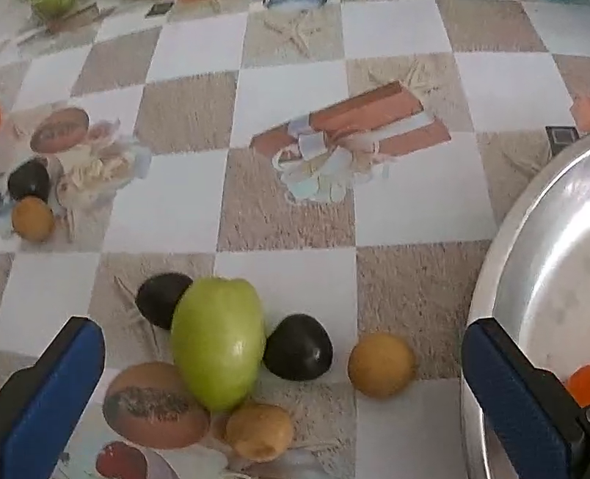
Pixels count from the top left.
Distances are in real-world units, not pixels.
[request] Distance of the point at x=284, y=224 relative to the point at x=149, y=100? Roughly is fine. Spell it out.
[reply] thirteen centimetres
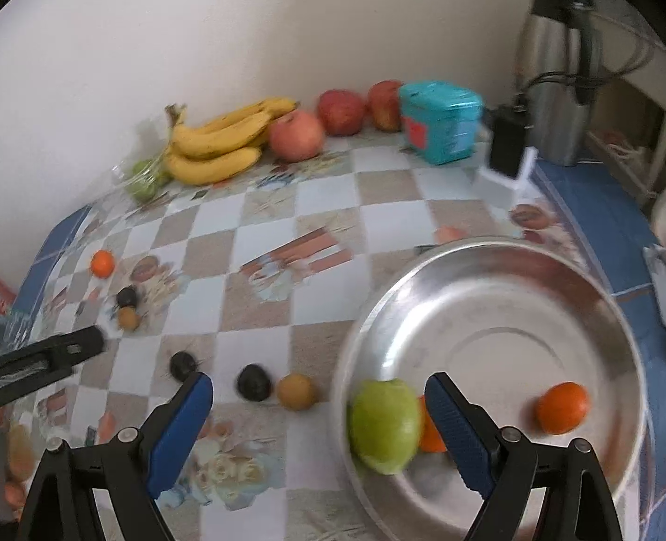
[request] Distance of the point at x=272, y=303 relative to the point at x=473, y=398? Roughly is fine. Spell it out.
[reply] seventeen centimetres
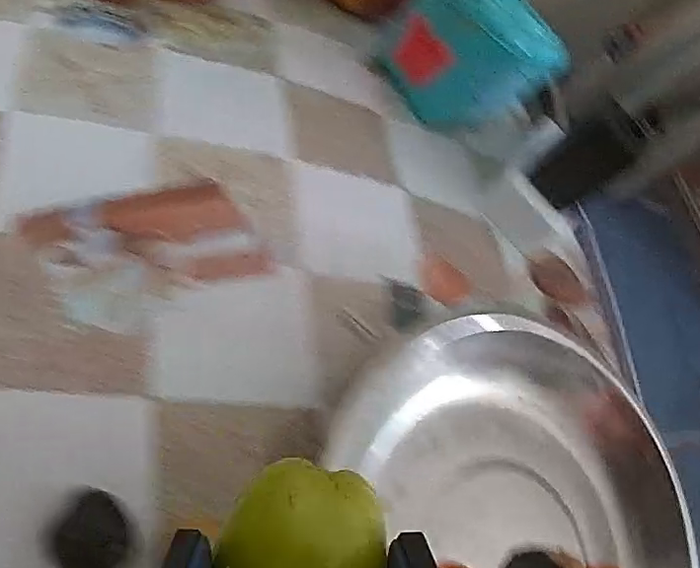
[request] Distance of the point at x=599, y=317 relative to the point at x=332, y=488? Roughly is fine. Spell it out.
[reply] thirty-one centimetres
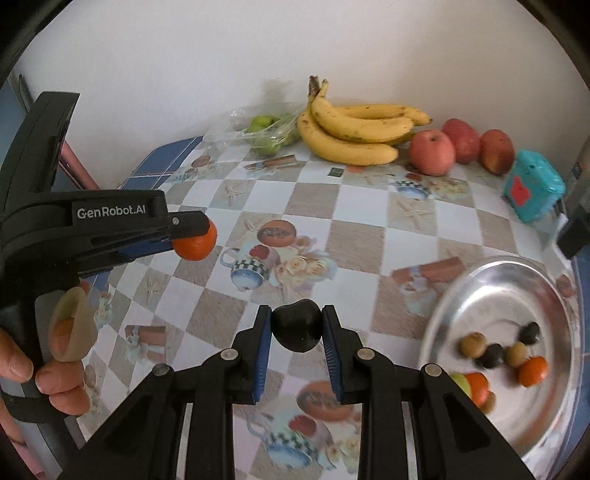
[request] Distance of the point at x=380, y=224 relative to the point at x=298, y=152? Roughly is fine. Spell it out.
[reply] twenty-one centimetres
